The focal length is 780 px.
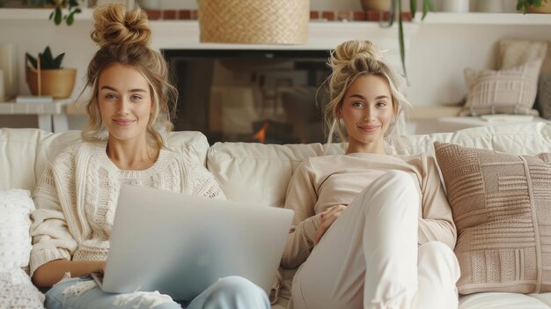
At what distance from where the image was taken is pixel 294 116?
183 inches

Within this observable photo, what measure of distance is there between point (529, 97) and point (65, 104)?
2592mm

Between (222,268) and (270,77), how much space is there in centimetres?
300

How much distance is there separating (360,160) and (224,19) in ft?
2.96

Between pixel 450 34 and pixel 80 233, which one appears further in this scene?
pixel 450 34

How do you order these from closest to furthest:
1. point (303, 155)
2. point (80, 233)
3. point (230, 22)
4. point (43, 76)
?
point (230, 22) < point (80, 233) < point (303, 155) < point (43, 76)

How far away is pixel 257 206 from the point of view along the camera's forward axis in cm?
166

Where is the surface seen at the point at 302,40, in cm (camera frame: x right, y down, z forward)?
(5, -22, 149)

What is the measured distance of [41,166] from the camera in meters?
2.19

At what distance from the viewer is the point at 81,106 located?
4160mm

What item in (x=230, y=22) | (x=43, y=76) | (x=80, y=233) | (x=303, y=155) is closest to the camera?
(x=230, y=22)

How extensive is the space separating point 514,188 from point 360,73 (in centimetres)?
54

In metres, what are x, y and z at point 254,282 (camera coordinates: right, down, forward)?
(-0.05, 0.28, 1.73)

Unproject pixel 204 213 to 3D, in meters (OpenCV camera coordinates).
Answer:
(-0.15, 0.12, 1.61)

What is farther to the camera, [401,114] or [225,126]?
[225,126]

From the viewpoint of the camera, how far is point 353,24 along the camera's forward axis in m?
4.44

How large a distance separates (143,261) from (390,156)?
91cm

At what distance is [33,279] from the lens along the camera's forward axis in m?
1.91

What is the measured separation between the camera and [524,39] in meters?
4.80

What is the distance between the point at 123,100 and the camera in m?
2.04

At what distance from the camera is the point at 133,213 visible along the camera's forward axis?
5.14 ft

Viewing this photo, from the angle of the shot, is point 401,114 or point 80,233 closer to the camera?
point 80,233

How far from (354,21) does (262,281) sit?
9.73ft
